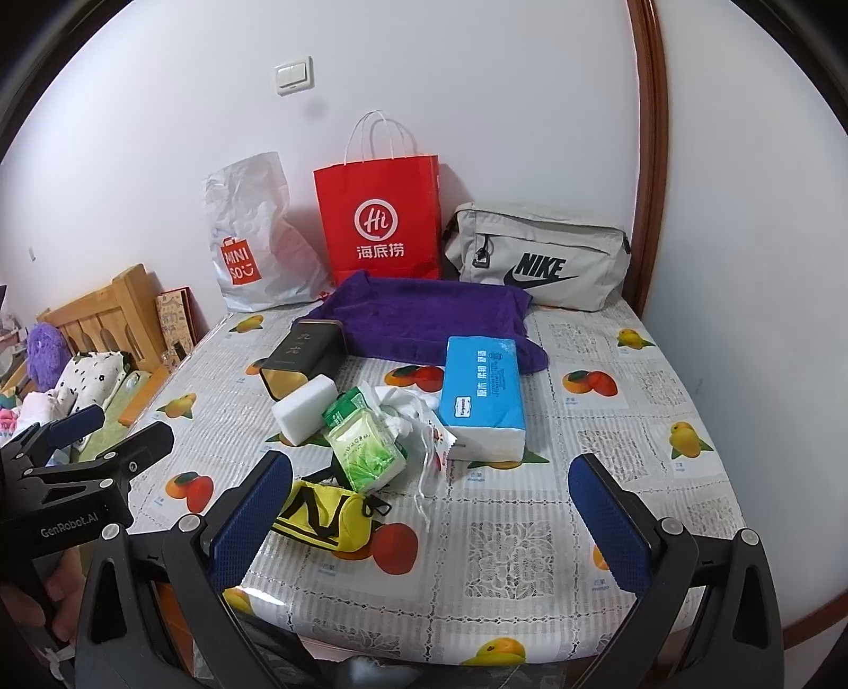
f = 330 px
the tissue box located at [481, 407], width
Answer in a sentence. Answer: The real width of the tissue box located at [481, 407] is roughly 3 in.
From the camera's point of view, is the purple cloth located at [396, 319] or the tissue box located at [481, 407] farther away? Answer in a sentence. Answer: Seen from the camera, of the tissue box located at [481, 407] and the purple cloth located at [396, 319] the further one is the purple cloth.
